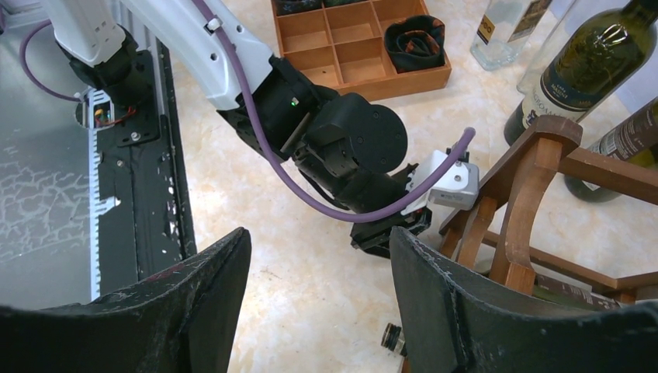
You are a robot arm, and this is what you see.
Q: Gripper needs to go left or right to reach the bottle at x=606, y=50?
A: right
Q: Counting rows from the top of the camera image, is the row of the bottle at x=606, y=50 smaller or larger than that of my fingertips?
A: smaller
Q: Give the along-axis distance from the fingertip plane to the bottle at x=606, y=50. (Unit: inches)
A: 9.7 inches
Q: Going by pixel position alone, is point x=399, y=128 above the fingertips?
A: yes
